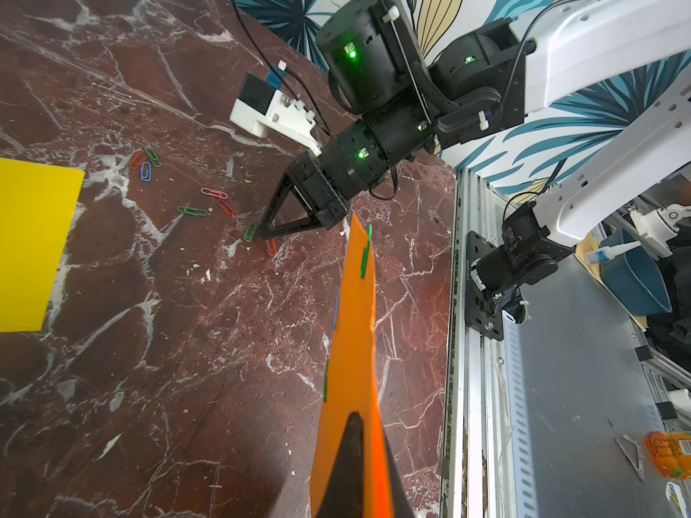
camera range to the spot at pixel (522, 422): 39.2 cm
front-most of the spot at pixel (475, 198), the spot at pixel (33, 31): The spot at pixel (33, 31)
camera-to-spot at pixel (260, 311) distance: 31.2 cm
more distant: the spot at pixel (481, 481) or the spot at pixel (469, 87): The spot at pixel (481, 481)
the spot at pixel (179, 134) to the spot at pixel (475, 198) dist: 56.7 cm
